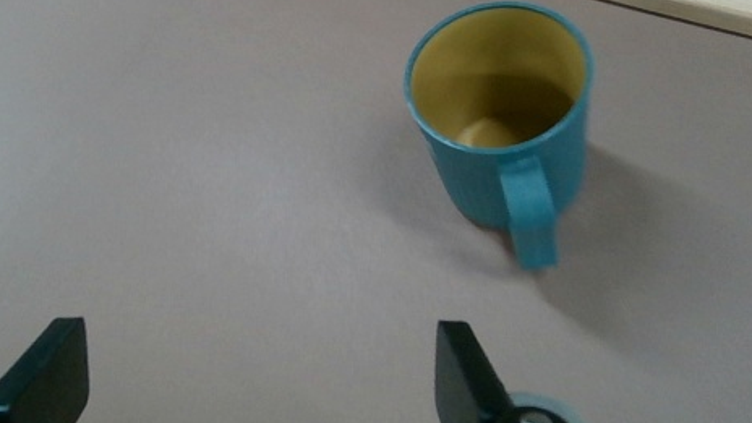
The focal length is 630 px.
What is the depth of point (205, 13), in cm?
52.8
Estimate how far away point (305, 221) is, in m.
0.387
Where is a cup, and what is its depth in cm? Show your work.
Location: (498, 78)
Opposite edges: (484, 226), (505, 2)
Size in pixels = √((505 - 484)² + (226 - 2)²) = 225 px
Actual size ≈ 11.8 cm
Depth = focal length × actual size / size in pixels = 630 × 11.8 / 225 = 33.0 cm
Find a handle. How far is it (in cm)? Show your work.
Location: (524, 180)
Opposite edges: (509, 217), (553, 208)
Size in pixels = √((553 - 509)² + (217 - 208)²) = 45 px
Actual size ≈ 1.8 cm
Depth = focal length × actual size / size in pixels = 630 × 1.8 / 45 = 25.2 cm
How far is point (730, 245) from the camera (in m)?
0.297
